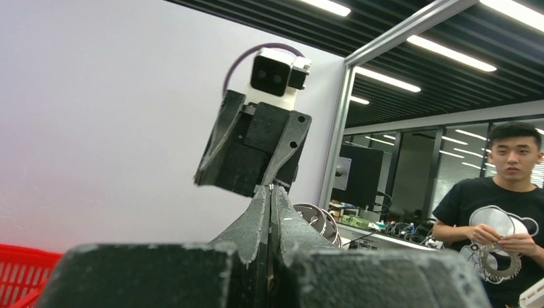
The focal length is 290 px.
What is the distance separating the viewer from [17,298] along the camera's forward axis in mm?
666

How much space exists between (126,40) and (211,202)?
47.9 centimetres

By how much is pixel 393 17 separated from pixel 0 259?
2.846 metres

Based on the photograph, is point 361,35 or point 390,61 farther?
point 390,61

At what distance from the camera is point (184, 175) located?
2.566 feet

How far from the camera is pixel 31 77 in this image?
699 mm

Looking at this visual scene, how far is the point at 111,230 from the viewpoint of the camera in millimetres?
739

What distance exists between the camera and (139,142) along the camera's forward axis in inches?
29.75

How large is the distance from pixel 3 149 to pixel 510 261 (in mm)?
1739

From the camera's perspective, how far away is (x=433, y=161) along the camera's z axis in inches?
178.48

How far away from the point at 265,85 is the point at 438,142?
5008 mm

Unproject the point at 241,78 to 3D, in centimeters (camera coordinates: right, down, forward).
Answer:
(-8.6, -21.2, 81.6)

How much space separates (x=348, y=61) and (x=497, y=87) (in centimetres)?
360.6

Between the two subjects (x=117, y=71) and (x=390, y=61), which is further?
(x=390, y=61)

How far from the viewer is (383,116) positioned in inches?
202.71

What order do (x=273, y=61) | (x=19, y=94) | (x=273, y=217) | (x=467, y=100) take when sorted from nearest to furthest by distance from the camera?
(x=273, y=217) → (x=273, y=61) → (x=19, y=94) → (x=467, y=100)

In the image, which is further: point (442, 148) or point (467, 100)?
point (442, 148)

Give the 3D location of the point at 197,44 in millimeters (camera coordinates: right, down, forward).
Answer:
(-203, -298, 790)

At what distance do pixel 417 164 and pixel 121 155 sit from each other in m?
4.873

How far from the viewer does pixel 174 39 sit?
776 millimetres

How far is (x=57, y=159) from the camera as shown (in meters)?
0.712

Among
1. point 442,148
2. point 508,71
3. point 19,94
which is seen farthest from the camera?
point 442,148

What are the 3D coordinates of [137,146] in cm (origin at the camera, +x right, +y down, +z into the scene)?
(-35.0, -1.8, 75.5)
